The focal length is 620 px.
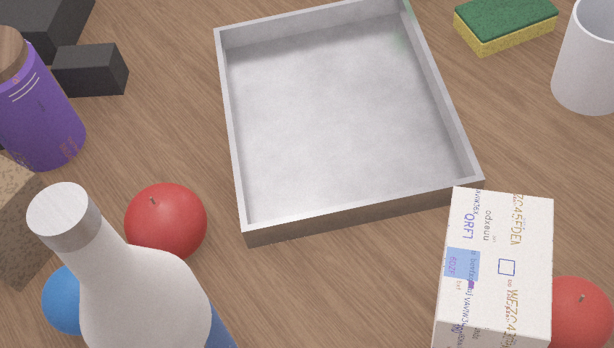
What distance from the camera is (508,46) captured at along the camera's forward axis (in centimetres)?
71.9

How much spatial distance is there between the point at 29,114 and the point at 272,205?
0.860ft

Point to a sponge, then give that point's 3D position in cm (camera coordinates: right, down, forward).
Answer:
(502, 23), at (22.4, -17.2, 70.6)

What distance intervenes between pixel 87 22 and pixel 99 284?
60.5 centimetres

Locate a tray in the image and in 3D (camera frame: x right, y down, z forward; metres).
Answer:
(337, 120), at (0.034, -0.059, 0.688)

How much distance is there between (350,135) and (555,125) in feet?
0.72

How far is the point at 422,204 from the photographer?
0.60 metres

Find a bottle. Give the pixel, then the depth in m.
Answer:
(124,280), 0.336 m

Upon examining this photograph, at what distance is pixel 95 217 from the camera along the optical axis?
299mm

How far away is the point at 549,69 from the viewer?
0.70 meters

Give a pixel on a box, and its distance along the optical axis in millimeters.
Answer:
(90, 70), 718 millimeters

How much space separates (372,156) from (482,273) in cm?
26.9

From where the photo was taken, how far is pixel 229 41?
76.4cm

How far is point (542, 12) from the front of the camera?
70.9 cm

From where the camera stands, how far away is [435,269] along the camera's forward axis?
1.895 feet

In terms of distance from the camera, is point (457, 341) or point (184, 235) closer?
point (457, 341)

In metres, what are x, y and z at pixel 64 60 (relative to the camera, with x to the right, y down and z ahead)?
(-0.285, -0.133, 0.724)

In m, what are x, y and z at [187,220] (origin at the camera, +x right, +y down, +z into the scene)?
(-0.110, 0.042, 0.568)

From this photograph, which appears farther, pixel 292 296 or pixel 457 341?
pixel 292 296

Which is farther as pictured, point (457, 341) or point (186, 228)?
point (186, 228)

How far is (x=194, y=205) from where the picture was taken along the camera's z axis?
1.904ft
